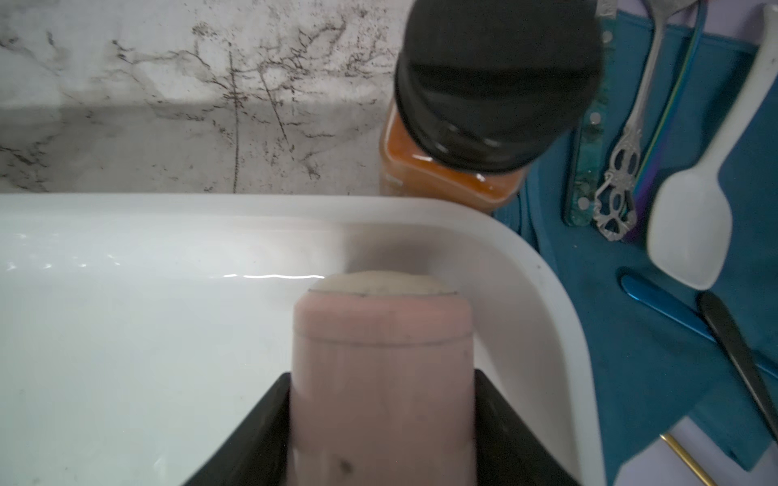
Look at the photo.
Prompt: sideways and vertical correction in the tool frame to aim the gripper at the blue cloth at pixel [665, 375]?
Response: The gripper should go 14.4 cm right and 3.2 cm down.

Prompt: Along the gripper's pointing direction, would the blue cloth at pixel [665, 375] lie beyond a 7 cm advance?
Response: nope

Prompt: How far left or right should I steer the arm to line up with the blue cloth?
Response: Around 14.4 cm right.

